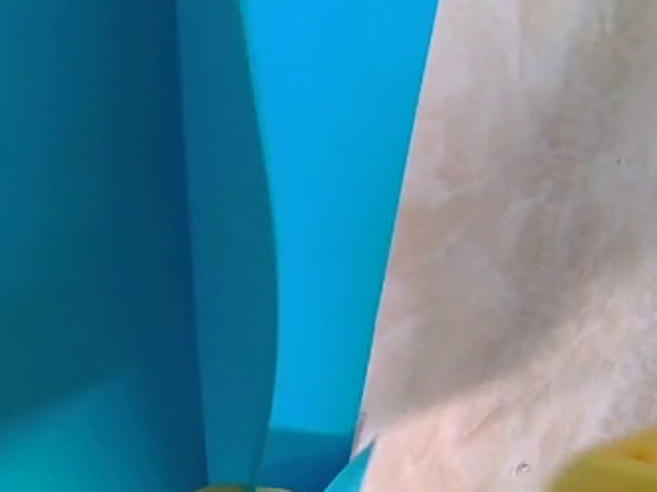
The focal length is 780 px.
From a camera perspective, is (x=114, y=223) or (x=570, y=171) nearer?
(x=114, y=223)

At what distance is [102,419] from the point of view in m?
0.109

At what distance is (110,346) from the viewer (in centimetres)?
10.7

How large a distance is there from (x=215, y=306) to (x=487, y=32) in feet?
0.317

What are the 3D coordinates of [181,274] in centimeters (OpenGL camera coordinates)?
(-2.2, -0.4, -11.3)

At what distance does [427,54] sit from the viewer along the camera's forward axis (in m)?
0.151

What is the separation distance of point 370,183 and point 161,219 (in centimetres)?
5.1

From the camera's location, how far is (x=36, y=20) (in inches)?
3.33

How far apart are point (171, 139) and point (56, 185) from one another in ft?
0.059

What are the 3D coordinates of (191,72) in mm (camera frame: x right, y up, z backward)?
(-17, 21, -93)

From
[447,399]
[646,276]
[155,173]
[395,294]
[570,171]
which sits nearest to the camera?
[155,173]

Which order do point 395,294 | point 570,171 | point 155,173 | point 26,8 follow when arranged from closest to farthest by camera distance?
point 26,8, point 155,173, point 395,294, point 570,171

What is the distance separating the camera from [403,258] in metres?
0.166

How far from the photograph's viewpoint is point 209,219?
0.098 metres

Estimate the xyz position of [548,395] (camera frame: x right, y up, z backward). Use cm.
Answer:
(7.3, -5.0, -27.1)

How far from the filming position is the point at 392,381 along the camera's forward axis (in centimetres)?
17.8

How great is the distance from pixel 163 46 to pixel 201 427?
6.1 centimetres

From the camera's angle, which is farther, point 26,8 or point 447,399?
point 447,399

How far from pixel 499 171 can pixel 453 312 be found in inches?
1.39

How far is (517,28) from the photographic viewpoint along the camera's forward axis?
177mm

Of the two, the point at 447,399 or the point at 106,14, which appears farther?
the point at 447,399

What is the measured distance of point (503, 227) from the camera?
0.663ft
